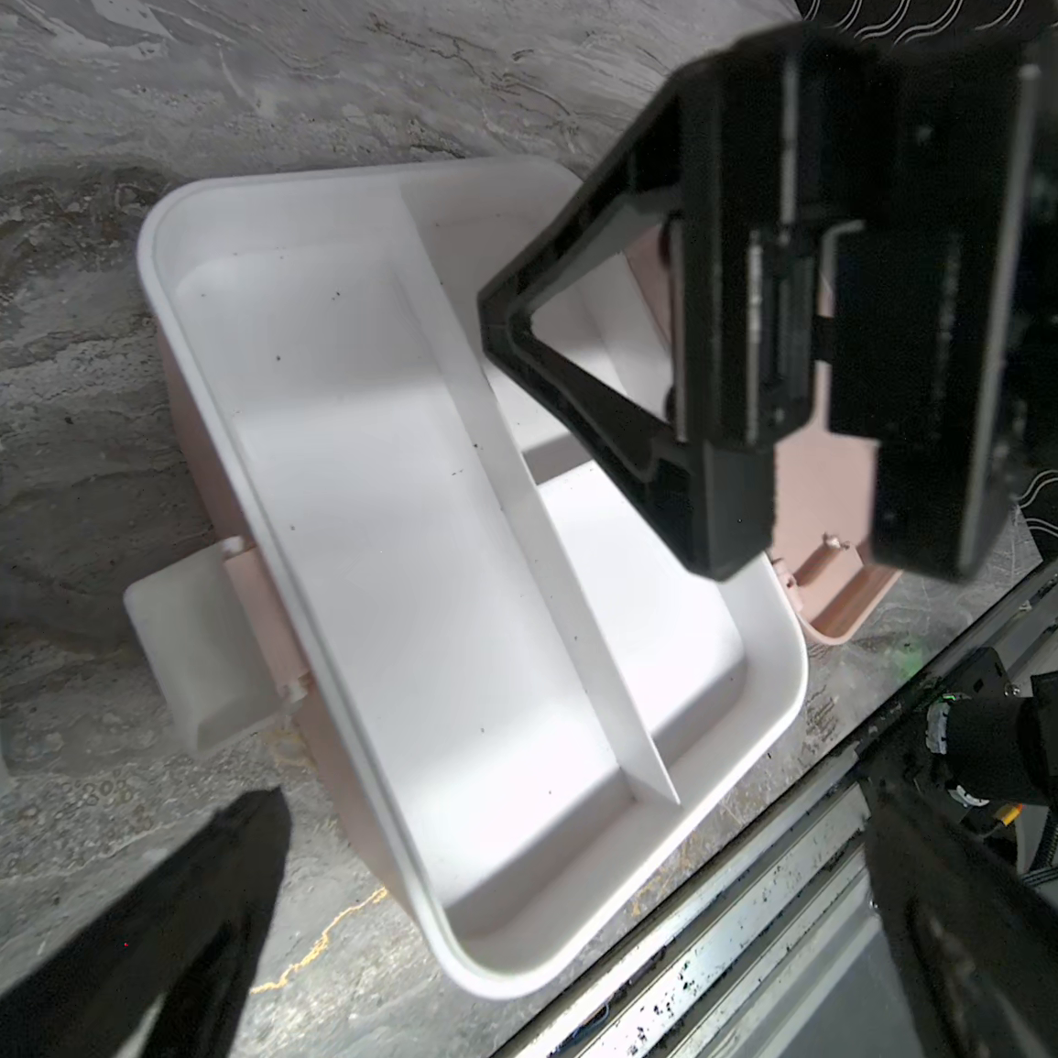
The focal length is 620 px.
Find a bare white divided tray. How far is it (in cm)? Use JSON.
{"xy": [557, 689], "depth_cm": 21.2}
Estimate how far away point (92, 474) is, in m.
0.244
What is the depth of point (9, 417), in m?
0.237
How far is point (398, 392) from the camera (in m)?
0.209
